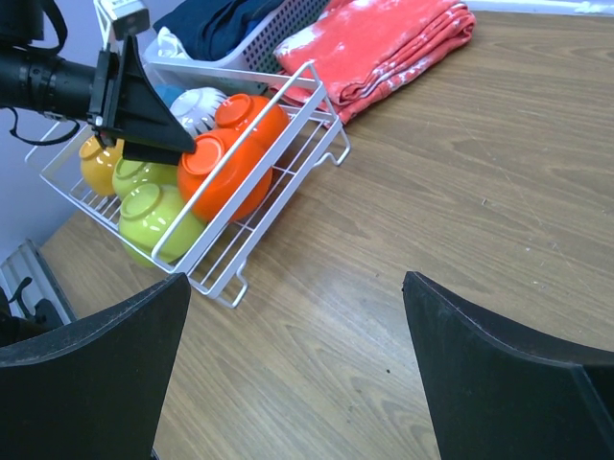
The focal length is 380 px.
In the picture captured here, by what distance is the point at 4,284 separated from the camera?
0.66 m

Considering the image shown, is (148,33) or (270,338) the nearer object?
(270,338)

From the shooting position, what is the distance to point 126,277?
0.54 metres

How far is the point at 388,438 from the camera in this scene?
0.31 meters

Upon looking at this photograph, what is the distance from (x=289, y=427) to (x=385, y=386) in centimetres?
9.7

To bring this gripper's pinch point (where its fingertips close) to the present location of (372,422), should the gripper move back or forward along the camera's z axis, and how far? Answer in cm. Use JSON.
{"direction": "forward", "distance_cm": 17.0}

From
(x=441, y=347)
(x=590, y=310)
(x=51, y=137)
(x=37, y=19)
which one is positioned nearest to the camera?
(x=441, y=347)

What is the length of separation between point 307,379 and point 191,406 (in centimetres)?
13.4

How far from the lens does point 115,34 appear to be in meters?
0.38

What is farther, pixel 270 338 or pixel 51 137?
pixel 51 137

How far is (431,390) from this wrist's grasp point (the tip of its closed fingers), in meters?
0.06

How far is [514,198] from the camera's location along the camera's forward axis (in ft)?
1.22

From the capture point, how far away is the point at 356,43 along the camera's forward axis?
1.824 feet

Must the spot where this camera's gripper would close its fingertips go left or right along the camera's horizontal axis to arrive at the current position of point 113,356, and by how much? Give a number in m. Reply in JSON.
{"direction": "left", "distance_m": 0.043}

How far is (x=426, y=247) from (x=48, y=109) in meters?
0.40

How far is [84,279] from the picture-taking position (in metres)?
0.58

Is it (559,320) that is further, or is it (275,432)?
(275,432)

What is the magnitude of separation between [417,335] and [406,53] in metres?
0.46

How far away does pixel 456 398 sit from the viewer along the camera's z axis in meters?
0.10

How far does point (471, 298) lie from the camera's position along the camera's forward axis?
34.0cm

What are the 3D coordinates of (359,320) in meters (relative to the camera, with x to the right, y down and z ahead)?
(0.049, 0.087, 0.371)

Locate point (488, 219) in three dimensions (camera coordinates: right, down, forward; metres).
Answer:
(0.178, -0.012, 0.371)

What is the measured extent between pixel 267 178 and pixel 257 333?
6.69 inches

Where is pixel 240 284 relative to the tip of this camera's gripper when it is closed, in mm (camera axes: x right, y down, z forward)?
(-77, 43, 304)

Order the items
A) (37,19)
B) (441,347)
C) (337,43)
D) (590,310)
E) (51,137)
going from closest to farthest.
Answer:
(441,347) → (590,310) → (37,19) → (337,43) → (51,137)

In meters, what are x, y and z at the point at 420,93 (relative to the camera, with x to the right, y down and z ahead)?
(0.148, -0.185, 0.500)

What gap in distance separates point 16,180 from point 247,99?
0.49m
